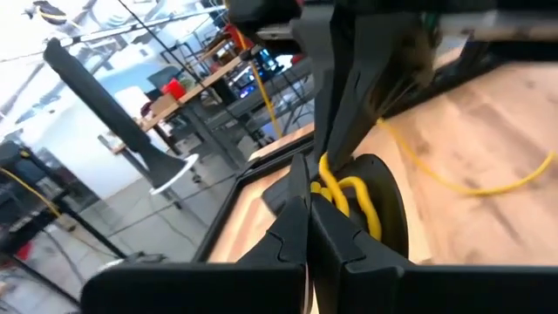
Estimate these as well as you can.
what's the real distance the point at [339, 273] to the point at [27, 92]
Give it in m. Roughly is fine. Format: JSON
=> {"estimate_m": 6.1}
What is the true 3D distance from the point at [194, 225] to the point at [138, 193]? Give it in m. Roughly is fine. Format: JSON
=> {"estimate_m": 3.0}
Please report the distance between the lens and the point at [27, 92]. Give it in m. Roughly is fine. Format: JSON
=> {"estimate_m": 4.4}
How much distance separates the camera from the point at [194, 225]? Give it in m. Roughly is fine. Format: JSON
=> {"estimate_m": 2.7}
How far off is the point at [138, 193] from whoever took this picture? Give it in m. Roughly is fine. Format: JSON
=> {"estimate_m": 5.1}
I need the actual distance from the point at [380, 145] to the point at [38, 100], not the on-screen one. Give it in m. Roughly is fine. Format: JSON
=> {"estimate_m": 5.8}
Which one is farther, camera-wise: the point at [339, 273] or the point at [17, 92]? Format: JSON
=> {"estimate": "point at [17, 92]"}
